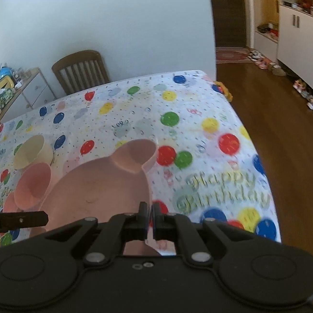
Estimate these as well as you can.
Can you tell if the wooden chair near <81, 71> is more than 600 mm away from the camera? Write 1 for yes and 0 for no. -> 1
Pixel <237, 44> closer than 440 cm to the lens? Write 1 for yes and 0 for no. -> 1
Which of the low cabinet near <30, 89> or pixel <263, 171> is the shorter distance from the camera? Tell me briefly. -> Of the low cabinet near <30, 89> and pixel <263, 171>, the camera is closer to pixel <263, 171>.
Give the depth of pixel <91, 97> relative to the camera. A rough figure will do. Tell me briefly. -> Measured from the camera, pixel <91, 97> is 54 cm away.
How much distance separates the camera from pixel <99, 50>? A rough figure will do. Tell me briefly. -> The distance from the camera to pixel <99, 50> is 104 cm.
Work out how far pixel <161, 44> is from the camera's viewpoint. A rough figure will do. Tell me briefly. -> Relative to the camera, pixel <161, 44> sits at a depth of 104 cm.
